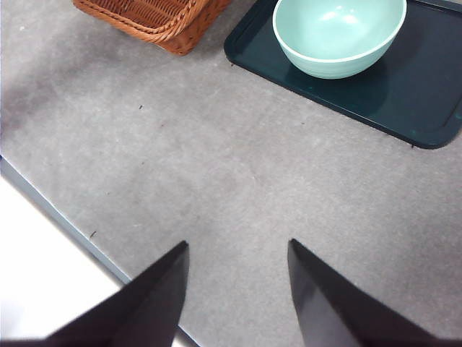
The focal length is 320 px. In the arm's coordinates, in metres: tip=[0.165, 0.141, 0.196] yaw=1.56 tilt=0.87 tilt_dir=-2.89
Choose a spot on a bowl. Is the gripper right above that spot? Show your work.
Bowl: pixel (339, 32)
Spot straight below the gripper: (296, 297)
Offset right in the image ≈ 0.068 m
Offset up in the image ≈ 0.272 m
Image right, in the arm's axes = (cos(yaw), sin(yaw)) = (cos(1.56), sin(1.56)) = (0.011, 1.000)
Image up, in the arm's axes = (-sin(yaw), cos(yaw)) = (-1.000, 0.011)
Move = offset right × image right + offset up × image up = 0.068 × (0.011, 1.000) + 0.272 × (-1.000, 0.011) = (-0.271, 0.071) m
New position = tip + move = (0.165, 0.141) + (-0.271, 0.071) = (-0.106, 0.212) m
Distance to move = √((-0.271)² + 0.071²) = 0.280 m
Lined up (within 0.02 m)? 0.280 ≥ 0.02, so no
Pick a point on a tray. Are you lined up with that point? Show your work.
Tray: pixel (404, 95)
Spot straight below the gripper: (296, 297)
Offset right in the image ≈ 0.118 m
Offset up in the image ≈ 0.182 m
Image right, in the arm's axes = (cos(yaw), sin(yaw)) = (cos(1.56), sin(1.56)) = (0.011, 1.000)
Image up, in the arm's axes = (-sin(yaw), cos(yaw)) = (-1.000, 0.011)
Move = offset right × image right + offset up × image up = 0.118 × (0.011, 1.000) + 0.182 × (-1.000, 0.011) = (-0.181, 0.120) m
New position = tip + move = (0.165, 0.141) + (-0.181, 0.120) = (-0.016, 0.261) m
Distance to move = √((-0.181)² + 0.120²) = 0.217 m
Lined up (within 0.02 m)? 0.217 ≥ 0.02, so no
